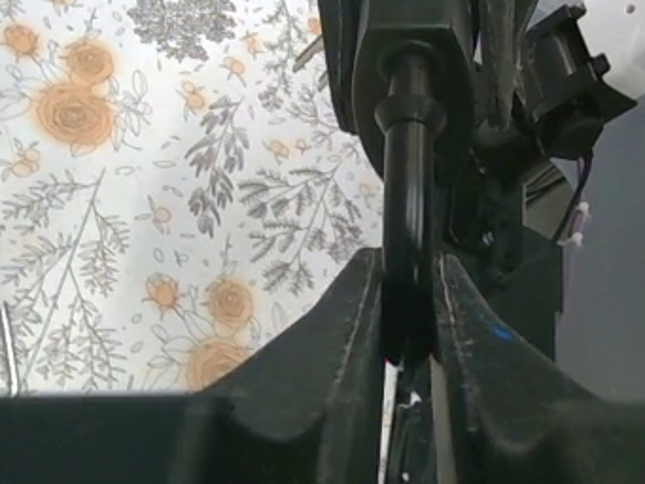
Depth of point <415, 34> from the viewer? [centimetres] Approximately 14.1 cm.
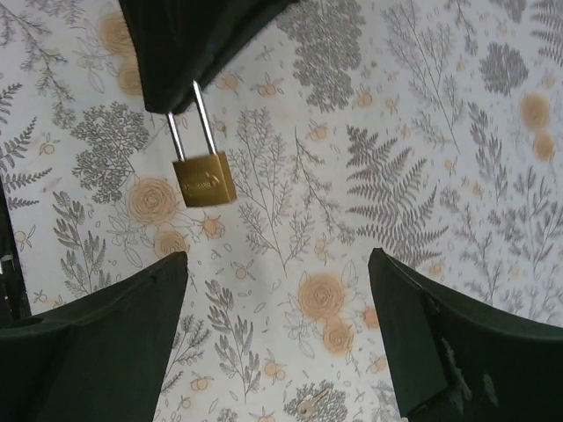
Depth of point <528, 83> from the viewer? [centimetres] Approximately 37.8 cm.
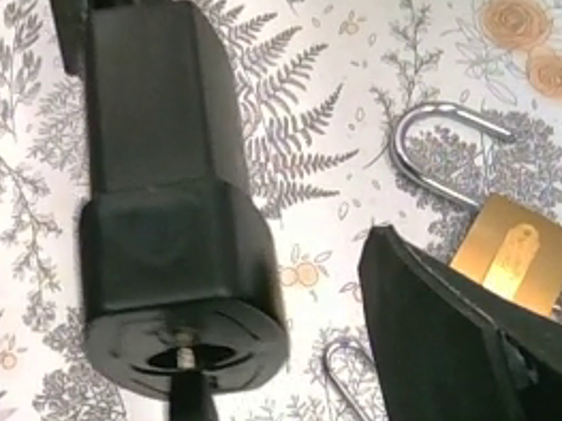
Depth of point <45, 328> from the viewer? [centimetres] Approximately 43.5 cm.
